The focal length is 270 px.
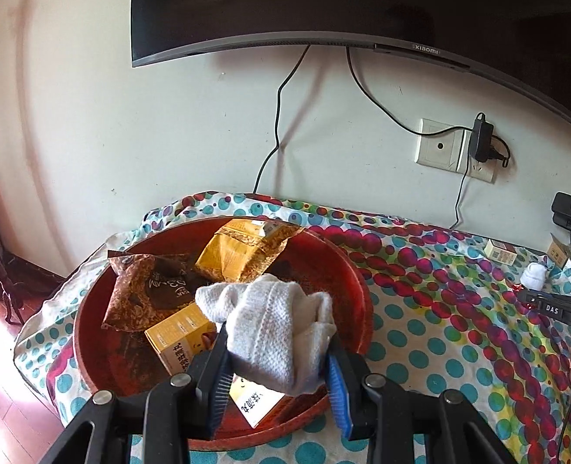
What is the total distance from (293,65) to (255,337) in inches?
18.39

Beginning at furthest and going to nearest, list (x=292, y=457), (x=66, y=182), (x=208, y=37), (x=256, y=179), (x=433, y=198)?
1. (x=66, y=182)
2. (x=256, y=179)
3. (x=433, y=198)
4. (x=208, y=37)
5. (x=292, y=457)

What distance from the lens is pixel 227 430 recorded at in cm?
17.4

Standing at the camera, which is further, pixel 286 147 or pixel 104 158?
pixel 104 158

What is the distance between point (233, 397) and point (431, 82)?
53.1 centimetres

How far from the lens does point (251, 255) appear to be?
11.34 inches

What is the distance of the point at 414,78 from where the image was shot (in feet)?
1.221

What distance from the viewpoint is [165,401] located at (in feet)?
0.185

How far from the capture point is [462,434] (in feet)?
0.136

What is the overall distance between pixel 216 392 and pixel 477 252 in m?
0.497

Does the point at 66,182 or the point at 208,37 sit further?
the point at 66,182

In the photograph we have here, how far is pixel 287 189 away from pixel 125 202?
0.475 m

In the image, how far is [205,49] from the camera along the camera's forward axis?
344 mm

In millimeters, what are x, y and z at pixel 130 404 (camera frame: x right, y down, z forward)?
(-46, 50, 58)

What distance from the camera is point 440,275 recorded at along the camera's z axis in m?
0.351

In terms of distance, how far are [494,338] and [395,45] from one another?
0.406m

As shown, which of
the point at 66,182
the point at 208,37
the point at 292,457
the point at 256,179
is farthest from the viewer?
the point at 66,182

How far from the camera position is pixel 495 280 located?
34.3cm

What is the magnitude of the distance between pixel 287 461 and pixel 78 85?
0.906m

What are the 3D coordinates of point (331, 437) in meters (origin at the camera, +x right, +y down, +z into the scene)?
(0.040, 0.168, 0.171)

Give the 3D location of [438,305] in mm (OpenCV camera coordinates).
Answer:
(204, 92, 304)

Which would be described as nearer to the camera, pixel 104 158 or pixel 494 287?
pixel 494 287

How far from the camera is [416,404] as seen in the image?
60 millimetres
